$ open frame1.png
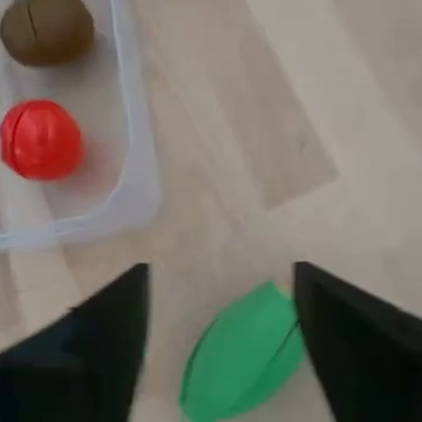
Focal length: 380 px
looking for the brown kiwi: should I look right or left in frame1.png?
left
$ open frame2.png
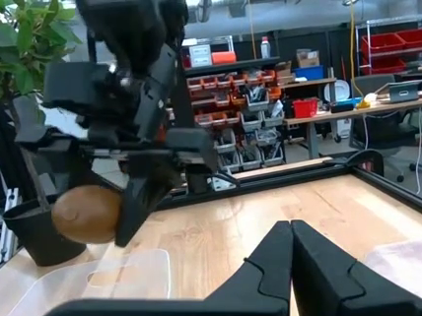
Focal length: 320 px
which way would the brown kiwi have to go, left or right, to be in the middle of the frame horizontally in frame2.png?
right
